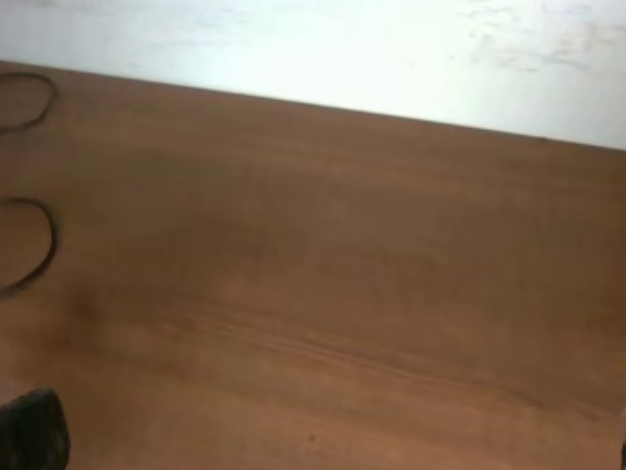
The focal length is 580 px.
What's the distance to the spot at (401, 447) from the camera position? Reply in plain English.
576 mm or so.
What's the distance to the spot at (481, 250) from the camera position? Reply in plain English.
718 mm or so.
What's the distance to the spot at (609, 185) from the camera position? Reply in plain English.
774 mm or so.
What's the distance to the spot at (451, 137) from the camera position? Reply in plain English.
847 mm or so.
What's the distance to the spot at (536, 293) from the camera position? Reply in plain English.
674 mm or so.
